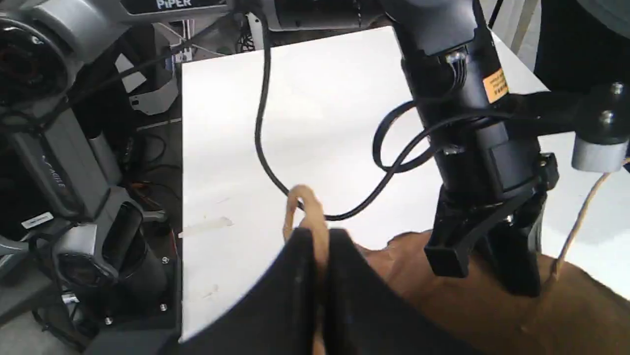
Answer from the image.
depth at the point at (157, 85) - 86.8 inches
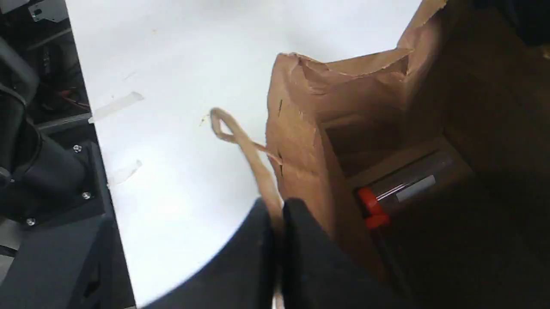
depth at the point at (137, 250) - 18.3 inches
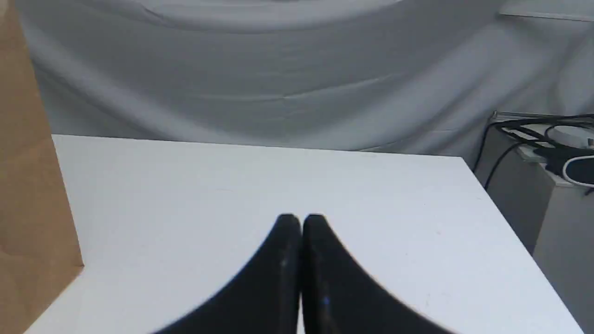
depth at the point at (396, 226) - 20.3 inches
